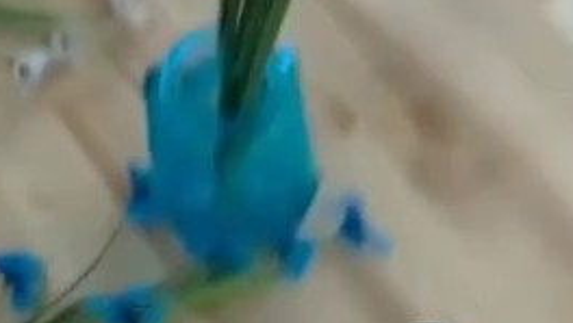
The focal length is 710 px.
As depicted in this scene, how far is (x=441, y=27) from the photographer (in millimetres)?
424

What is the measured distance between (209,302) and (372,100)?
0.474 ft

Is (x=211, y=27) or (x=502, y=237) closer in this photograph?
(x=502, y=237)

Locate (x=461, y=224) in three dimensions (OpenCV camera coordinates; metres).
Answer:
(0.090, 0.033, 0.373)

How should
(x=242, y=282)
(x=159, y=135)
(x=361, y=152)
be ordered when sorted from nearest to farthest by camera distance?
(x=159, y=135) → (x=242, y=282) → (x=361, y=152)

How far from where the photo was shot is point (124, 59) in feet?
1.328

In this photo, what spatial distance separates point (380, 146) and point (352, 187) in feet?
0.095

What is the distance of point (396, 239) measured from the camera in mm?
367

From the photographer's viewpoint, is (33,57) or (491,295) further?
(33,57)

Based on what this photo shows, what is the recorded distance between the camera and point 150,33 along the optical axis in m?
0.413

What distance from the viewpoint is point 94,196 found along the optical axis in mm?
369

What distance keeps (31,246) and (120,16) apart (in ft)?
0.479

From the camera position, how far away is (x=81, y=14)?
416mm

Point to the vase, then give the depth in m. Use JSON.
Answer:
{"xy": [228, 150], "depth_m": 0.271}

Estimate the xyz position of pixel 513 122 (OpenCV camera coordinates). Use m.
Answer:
(0.122, -0.020, 0.400)

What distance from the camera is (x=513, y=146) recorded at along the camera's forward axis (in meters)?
0.394

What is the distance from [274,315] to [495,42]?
203 millimetres

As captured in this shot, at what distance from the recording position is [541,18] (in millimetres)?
429
